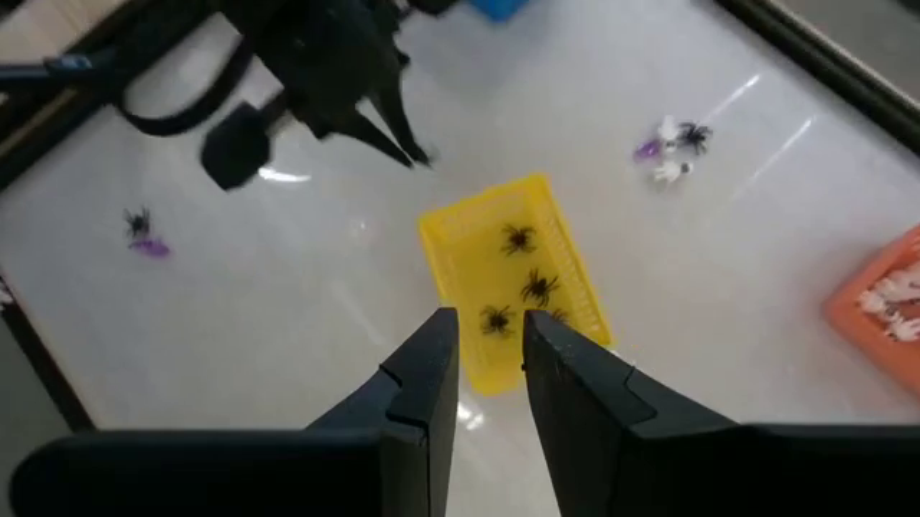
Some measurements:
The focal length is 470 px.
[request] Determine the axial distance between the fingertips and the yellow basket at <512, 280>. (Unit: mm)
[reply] 289 millimeters
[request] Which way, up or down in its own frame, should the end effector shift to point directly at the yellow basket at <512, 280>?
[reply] down
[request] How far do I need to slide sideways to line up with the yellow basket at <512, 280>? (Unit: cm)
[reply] right by 3.9 centimeters
